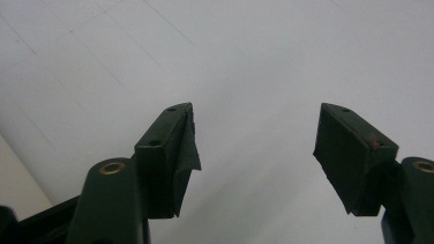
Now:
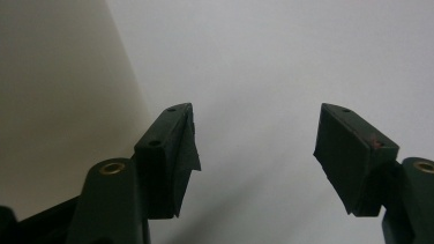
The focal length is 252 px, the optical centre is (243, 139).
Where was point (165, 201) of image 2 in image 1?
on the gripper
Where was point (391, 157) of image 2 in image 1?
on the gripper
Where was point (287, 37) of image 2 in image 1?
[263, 132]
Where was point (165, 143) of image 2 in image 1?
on the gripper
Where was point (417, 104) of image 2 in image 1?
hidden
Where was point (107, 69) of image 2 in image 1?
hidden
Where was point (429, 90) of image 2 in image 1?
hidden
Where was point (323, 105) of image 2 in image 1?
on the gripper
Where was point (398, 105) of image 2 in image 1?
hidden
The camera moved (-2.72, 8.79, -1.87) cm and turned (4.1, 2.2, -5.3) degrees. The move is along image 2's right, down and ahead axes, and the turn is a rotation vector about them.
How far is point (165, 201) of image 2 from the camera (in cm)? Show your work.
In image 1: it moves with the camera, so can't triangulate
Depth by eye ≈ 8.2 cm
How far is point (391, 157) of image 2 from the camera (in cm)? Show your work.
In image 1: it moves with the camera, so can't triangulate
Depth by eye ≈ 7.7 cm
